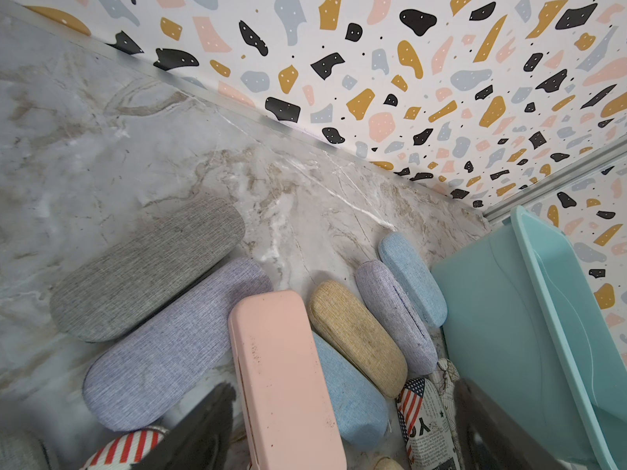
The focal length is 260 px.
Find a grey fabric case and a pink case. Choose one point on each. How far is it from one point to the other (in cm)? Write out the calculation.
Grey fabric case: at (115, 291), depth ~ 20.0 cm
Pink case: at (290, 422), depth ~ 21.1 cm
Gap in the image plane ~ 16.4 cm
Depth gap = 21.1 - 20.0 = 1.1 cm
Straight-line distance = sqrt(gap in the image plane**2 + depth gap**2) = sqrt(16.4**2 + 1.1**2) = 16.4 cm
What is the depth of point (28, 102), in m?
0.238
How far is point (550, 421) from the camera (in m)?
0.306
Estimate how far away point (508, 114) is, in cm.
48.4
